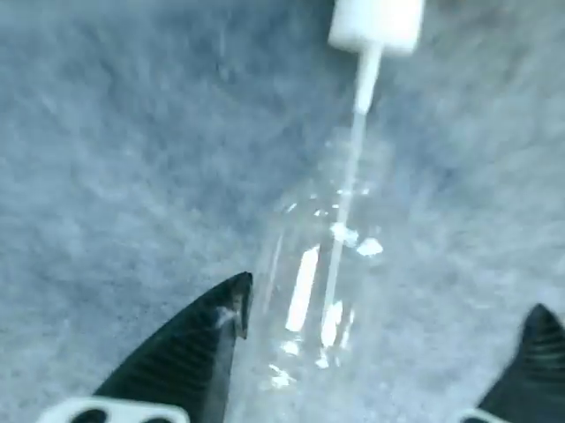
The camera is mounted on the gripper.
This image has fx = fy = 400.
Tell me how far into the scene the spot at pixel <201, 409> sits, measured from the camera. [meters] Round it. About 0.08 m
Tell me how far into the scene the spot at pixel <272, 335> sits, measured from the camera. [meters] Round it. About 0.15 m
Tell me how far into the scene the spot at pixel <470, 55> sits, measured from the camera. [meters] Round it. About 0.12 m
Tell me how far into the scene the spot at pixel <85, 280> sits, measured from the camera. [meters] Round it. About 0.15 m
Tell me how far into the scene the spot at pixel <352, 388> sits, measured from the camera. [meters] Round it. About 0.16 m
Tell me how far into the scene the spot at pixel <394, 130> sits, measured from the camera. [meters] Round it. About 0.13 m
